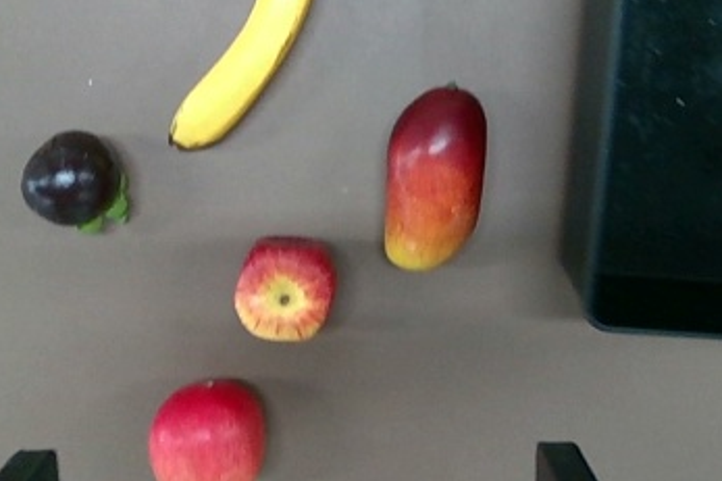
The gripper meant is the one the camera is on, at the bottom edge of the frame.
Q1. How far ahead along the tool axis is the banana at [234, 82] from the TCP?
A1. The banana at [234, 82] lies ahead of the gripper tips, along the gripper axis, by 14.0 in.

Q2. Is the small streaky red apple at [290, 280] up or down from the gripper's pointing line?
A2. For pointing at the small streaky red apple at [290, 280], the required vertical shift in the gripper's frame is down.

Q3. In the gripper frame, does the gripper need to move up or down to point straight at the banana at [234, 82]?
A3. To aim directly at the banana at [234, 82], the end effector must shift, in its own frame, up.

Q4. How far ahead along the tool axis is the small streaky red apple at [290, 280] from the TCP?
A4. The small streaky red apple at [290, 280] lies ahead of the gripper tips, along the gripper axis, by 13.2 in.

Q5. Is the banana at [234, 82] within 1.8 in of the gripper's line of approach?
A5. Nope.

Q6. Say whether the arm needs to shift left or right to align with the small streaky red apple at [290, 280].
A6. With respect to the fingers, the small streaky red apple at [290, 280] is located on the left.

